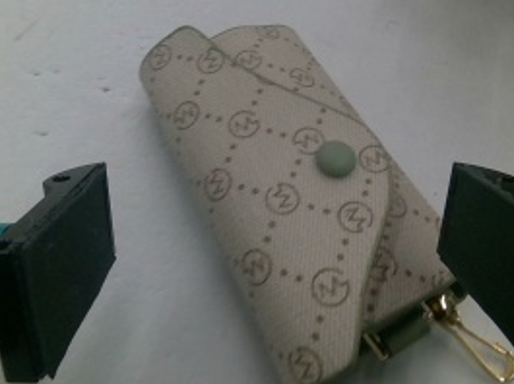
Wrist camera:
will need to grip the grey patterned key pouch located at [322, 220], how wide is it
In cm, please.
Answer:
4.9 cm
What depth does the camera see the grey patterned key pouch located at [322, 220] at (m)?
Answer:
0.101 m
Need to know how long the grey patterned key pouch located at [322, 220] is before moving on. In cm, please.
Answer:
10.5 cm
